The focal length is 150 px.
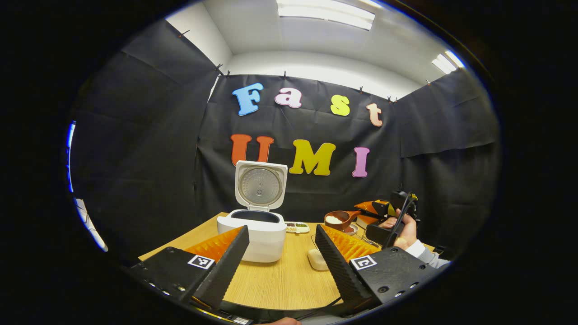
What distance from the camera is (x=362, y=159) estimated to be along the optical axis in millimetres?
1136

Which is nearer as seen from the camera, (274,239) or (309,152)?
(274,239)

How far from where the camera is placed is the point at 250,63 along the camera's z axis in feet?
3.71

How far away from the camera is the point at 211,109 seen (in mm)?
1010

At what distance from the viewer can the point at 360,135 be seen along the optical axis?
1.12 m

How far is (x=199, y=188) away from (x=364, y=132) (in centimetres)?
148.3

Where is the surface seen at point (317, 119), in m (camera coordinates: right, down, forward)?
(0.238, -0.424, 1.115)

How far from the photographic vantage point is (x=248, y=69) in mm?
1117

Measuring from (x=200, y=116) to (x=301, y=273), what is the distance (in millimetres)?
1283

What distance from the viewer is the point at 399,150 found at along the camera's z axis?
1.05 m

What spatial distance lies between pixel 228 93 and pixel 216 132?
427 millimetres

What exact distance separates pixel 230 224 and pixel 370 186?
1.17 meters

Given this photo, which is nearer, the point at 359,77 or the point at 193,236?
the point at 193,236

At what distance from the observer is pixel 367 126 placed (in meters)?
1.11

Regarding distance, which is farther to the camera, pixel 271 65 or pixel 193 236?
pixel 271 65

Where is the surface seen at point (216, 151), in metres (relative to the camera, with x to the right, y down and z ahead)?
(-0.560, -0.119, 1.018)

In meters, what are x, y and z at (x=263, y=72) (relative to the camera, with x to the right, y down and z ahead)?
(-0.246, -1.019, 1.123)

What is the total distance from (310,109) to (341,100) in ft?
1.04

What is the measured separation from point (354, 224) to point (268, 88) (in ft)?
4.53

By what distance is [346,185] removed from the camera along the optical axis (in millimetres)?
1123

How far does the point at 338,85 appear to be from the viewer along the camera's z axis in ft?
3.73
